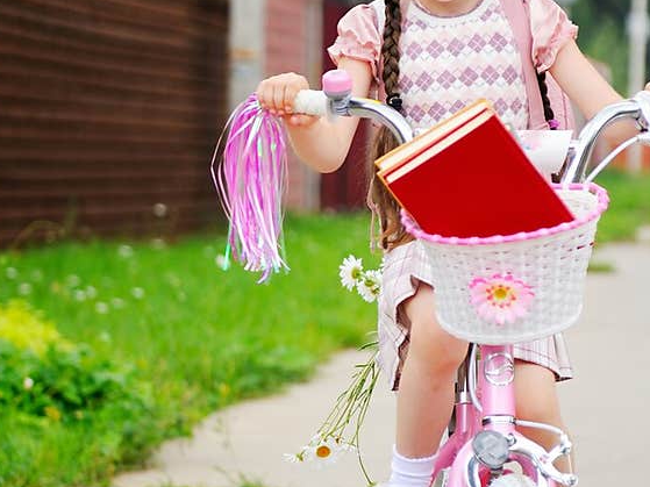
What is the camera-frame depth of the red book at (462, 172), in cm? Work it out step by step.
Edges: (456, 114), (527, 235)
True size across the line of sight ≈ 21.2 cm
Size in the image = √((527 - 456)² + (235 - 114)²) = 140 px
Focal length ≈ 2060 px
Depth = focal length · true size / size in the image = 2060 · 21.2 / 140 = 311.9 cm
